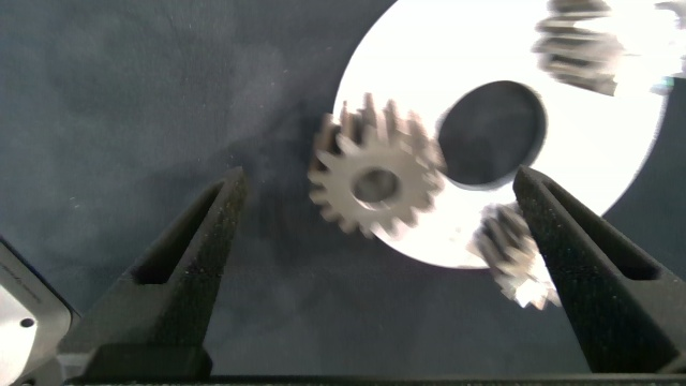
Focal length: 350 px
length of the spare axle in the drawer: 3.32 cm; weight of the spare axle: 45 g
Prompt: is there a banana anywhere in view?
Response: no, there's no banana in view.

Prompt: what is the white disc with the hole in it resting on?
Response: it's resting on a dark, scuffed surface.

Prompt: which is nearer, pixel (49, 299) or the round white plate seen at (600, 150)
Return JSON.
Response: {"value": "round white plate seen at (600, 150)"}

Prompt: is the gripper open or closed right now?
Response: the gripper is open, with a wide gap between its two fingers.

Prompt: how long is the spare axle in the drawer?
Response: 3.32 cm

